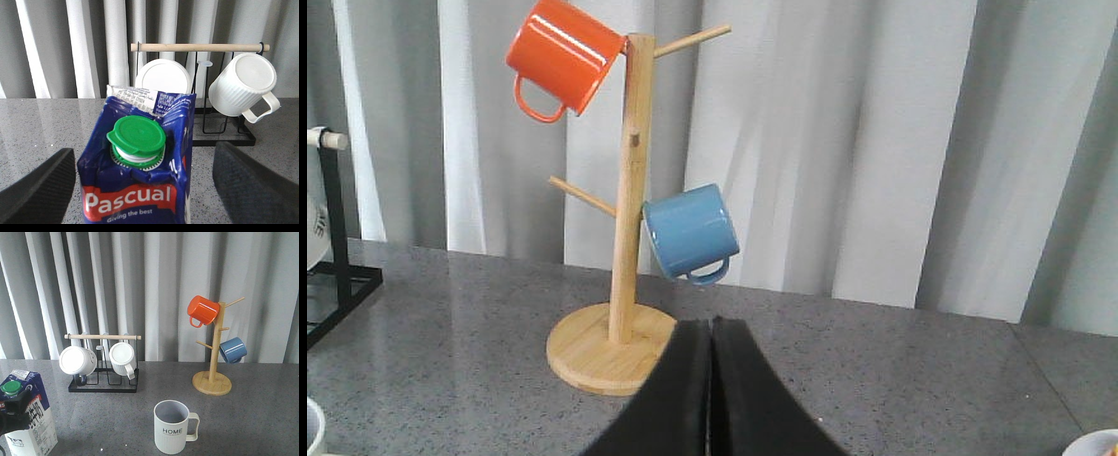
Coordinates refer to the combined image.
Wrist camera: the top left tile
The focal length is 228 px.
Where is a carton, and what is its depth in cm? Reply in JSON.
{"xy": [140, 177], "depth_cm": 12.2}
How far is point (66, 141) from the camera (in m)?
0.437
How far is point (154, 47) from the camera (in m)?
0.400
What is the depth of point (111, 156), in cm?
13.0
